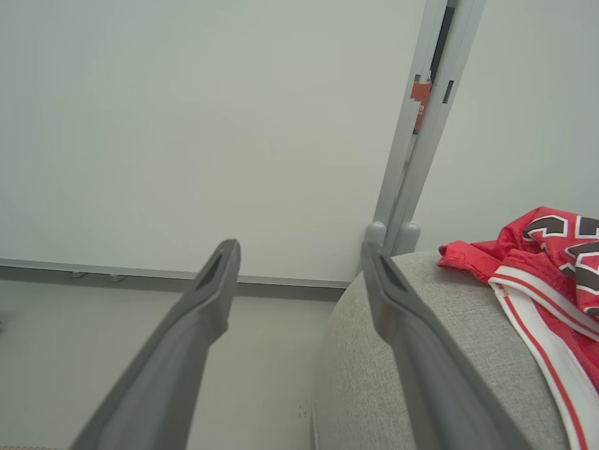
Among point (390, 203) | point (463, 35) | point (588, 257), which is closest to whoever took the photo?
point (588, 257)

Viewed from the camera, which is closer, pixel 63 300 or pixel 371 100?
pixel 371 100

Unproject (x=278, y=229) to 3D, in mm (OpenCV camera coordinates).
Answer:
(-44, 9, 634)

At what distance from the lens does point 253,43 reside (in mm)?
483

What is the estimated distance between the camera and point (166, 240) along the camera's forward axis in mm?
638

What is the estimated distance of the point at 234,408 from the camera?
503 mm

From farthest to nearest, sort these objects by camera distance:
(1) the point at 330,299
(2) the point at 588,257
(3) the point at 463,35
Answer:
(1) the point at 330,299 > (3) the point at 463,35 > (2) the point at 588,257

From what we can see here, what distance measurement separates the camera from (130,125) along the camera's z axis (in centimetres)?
53.1

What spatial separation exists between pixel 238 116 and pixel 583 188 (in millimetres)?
690

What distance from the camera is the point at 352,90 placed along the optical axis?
52.1 cm

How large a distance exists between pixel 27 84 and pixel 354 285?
2.027ft

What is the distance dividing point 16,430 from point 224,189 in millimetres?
527

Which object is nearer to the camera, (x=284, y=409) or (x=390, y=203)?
(x=284, y=409)

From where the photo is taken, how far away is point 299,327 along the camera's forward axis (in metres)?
0.681

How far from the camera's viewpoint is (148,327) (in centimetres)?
63.4

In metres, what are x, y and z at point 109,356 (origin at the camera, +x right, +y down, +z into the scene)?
(-0.375, 0.258, 0.561)

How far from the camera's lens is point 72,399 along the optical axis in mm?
479

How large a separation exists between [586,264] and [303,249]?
1.596 ft

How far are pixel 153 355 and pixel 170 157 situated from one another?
555 millimetres

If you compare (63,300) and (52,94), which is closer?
(52,94)

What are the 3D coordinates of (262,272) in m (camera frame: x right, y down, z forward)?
(-0.083, 0.107, 0.683)

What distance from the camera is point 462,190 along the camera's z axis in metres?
0.610

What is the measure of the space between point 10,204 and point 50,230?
0.287ft
